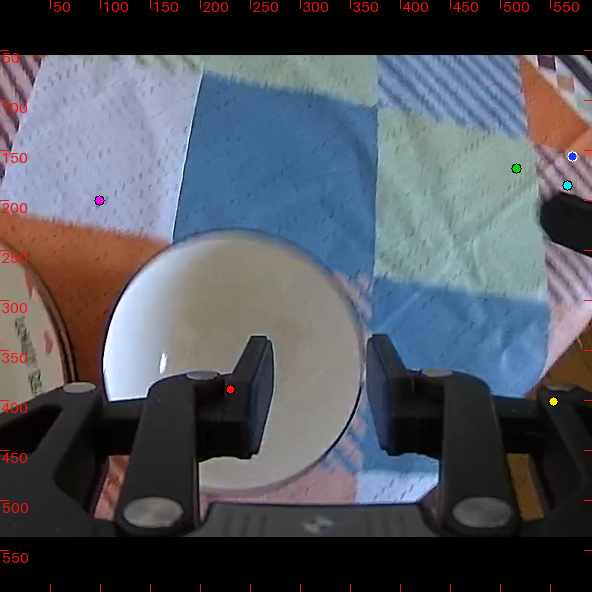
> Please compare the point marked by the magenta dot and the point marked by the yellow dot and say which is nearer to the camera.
The point marked by the yellow dot is the nearer one.
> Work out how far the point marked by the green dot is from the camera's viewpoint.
Approximately 38.0 cm.
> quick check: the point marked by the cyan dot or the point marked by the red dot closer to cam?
The nearer one is the point marked by the red dot.
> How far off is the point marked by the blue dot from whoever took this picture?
Somewhere near 39.0 cm.
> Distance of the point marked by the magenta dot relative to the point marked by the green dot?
28.9 cm
